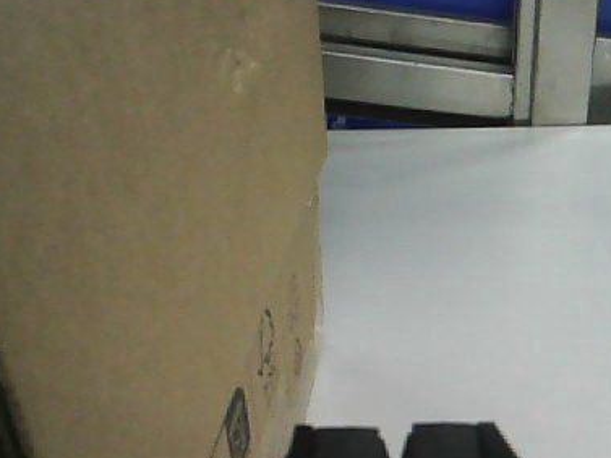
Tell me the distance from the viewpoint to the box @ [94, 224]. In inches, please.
5.3 in.
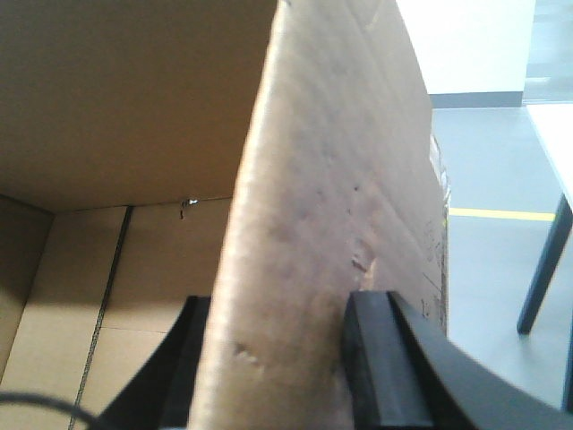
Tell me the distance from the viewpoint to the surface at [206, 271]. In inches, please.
15.0 in.
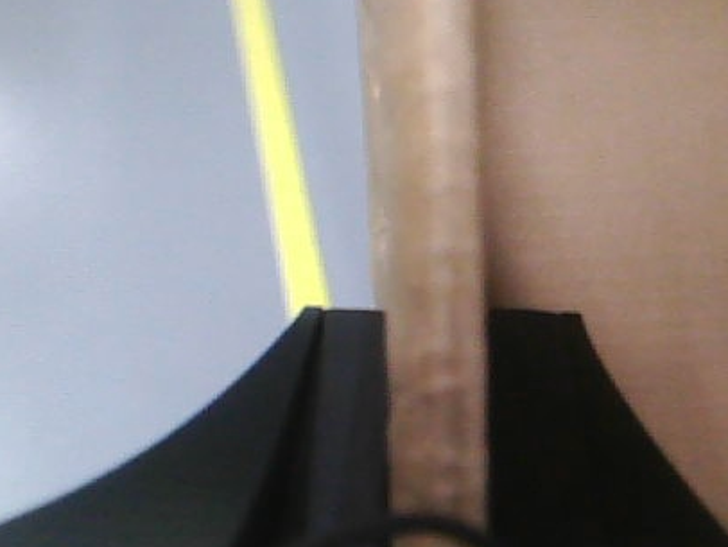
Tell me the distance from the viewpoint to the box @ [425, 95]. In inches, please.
4.0 in.
